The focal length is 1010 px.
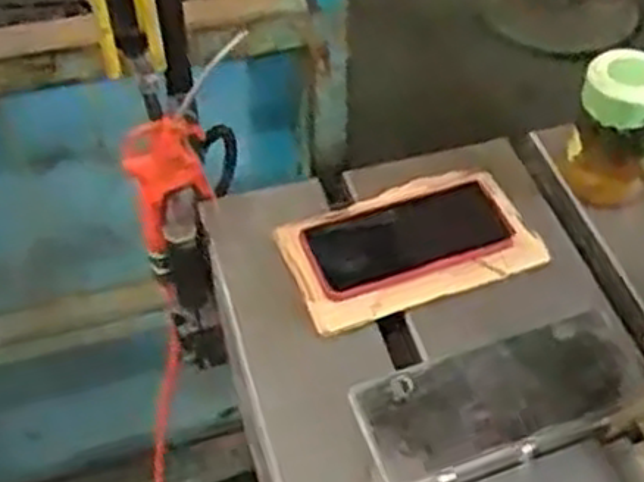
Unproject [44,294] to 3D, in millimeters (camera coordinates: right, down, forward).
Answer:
(-352, 67, 1311)

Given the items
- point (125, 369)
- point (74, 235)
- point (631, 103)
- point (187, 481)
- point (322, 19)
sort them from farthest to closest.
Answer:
1. point (187, 481)
2. point (125, 369)
3. point (74, 235)
4. point (322, 19)
5. point (631, 103)

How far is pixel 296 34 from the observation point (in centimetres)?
106.7

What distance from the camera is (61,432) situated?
5.158 ft

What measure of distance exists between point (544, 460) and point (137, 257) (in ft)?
2.73

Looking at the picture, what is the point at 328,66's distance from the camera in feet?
3.73

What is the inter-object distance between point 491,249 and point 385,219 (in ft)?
0.31

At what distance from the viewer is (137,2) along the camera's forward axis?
0.81 meters

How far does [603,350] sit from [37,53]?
0.66m

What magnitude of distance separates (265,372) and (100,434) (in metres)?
0.84

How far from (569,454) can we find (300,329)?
0.33 m

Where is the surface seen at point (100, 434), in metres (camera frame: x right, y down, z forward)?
(-0.346, 0.302, 1.626)

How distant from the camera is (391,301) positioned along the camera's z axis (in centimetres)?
79.6

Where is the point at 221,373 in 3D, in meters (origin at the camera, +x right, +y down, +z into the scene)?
(-0.156, 0.207, 1.605)

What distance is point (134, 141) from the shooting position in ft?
2.75

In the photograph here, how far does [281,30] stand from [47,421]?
30.17 inches

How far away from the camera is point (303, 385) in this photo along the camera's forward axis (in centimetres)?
86.2

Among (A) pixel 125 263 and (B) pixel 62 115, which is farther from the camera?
(A) pixel 125 263

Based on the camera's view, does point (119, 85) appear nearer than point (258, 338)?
No

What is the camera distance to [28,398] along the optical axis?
144.9 centimetres

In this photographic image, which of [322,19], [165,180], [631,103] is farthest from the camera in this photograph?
[322,19]

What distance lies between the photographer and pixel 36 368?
4.535ft

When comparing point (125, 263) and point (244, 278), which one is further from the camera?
point (125, 263)
